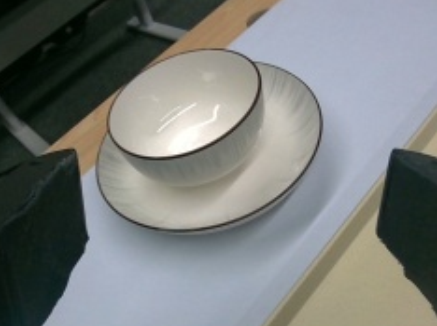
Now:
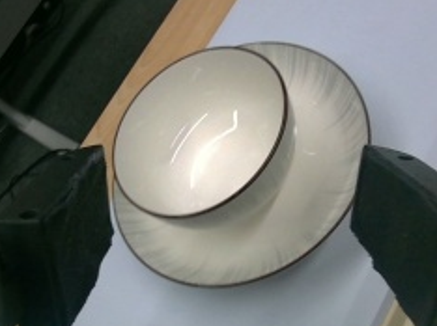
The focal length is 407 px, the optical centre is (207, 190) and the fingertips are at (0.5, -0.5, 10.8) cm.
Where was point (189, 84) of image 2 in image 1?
[186, 76]
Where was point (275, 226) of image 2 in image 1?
[232, 200]
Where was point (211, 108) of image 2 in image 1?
[200, 100]
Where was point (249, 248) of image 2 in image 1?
[208, 213]
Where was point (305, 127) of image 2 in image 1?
[273, 130]
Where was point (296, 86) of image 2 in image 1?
[272, 100]
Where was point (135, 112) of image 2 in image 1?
[134, 86]
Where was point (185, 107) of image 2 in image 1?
[179, 93]
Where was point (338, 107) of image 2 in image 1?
[302, 119]
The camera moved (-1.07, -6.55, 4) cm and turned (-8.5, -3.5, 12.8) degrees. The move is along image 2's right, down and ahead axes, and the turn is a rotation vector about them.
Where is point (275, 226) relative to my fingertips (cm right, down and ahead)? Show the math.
In image 1: (232, 200)
Lens distortion: small
Without the rotation = (232, 200) rotated by (8.5, 3.5, -12.8) degrees = (252, 131)
Parallax in y = 131 - 226 = -95 px
Pixels from centre = 131 - 190 = -59 px
Depth = (focal length * move down - pixels from centre * move ahead) / parallax = (407 * (-6.55) - (-59) * 4) / (-95) = (-2665.85 - (-236)) / (-95) = -2429.85 / (-95) = 25.6 cm
Right of the camera = (x - centre x) * depth / focal length = (275 - 207) * 25.6 / 407 = 4.3 cm
Down from the camera = (y - centre y) * depth / focal length = (226 - 190) * 25.6 / 407 = 2.3 cm
From the fingertips = (right, down, depth) - fingertips = (4.3, 2.3, 25.6) - (0.5, -0.5, 10.8) = (3.8, 2.8, 14.8) cm
Would closing now pinch that exact spot? no
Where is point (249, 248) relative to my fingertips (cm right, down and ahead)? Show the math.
In image 1: (208, 213)
Lens distortion: small
Without the rotation = (208, 213) rotated by (8.5, 3.5, -12.8) degrees = (231, 149)
Parallax in y = 149 - 248 = -99 px
Pixels from centre = 149 - 190 = -41 px
Depth = (focal length * move down - pixels from centre * move ahead) / parallax = (407 * (-6.55) - (-41) * 4) / (-99) = (-2665.85 - (-164)) / (-99) = -2501.85 / (-99) = 25.3 cm
Right of the camera = (x - centre x) * depth / focal length = (249 - 207) * 25.3 / 407 = 2.6 cm
Down from the camera = (y - centre y) * depth / focal length = (248 - 190) * 25.3 / 407 = 3.6 cm
From the fingertips = (right, down, depth) - fingertips = (2.6, 3.6, 25.3) - (0.5, -0.5, 10.8) = (2.1, 4.1, 14.5) cm
Would closing now pinch that exact spot? no
